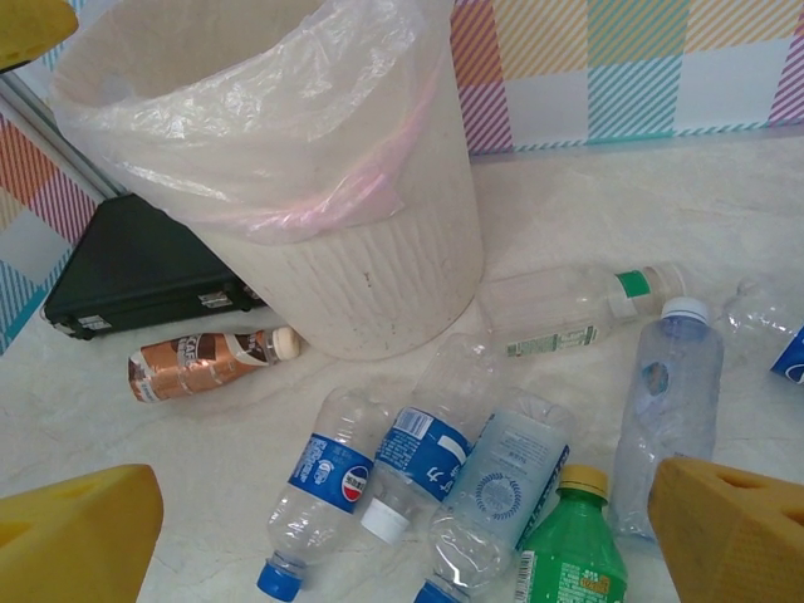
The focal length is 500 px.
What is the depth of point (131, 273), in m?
0.572
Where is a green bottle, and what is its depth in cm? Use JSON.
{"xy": [565, 553], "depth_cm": 28.5}
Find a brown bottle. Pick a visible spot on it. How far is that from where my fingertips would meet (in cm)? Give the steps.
Where the fingertips would meet: pixel (404, 489), depth ≈ 9.3 cm
Brown bottle: pixel (202, 364), depth ≈ 47.1 cm
Forward = object depth − fingertip depth = 47.1 − 9.3 = 37.8 cm
Right of the fingertips ≈ -18.6 cm
Down from the fingertips ≈ 2.4 cm
Distance = √(forward² + right² + down²) = √(37.8² + (-18.6)² + 2.4²) = 42.2 cm
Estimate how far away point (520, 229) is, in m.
0.517
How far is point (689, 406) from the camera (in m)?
0.318
